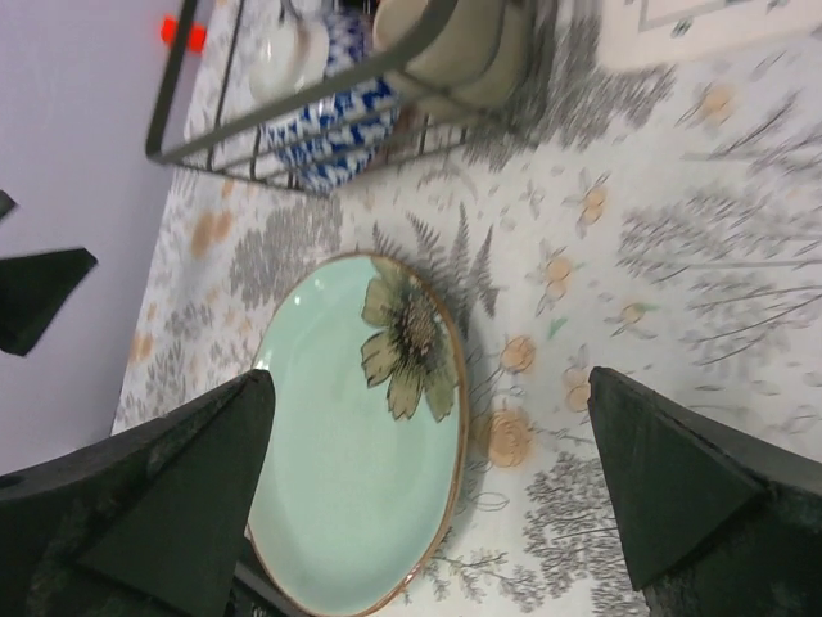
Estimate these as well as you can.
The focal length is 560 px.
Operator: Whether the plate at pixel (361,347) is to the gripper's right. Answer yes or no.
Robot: No.
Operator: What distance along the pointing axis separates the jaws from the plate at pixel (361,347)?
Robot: 4.6 in more.
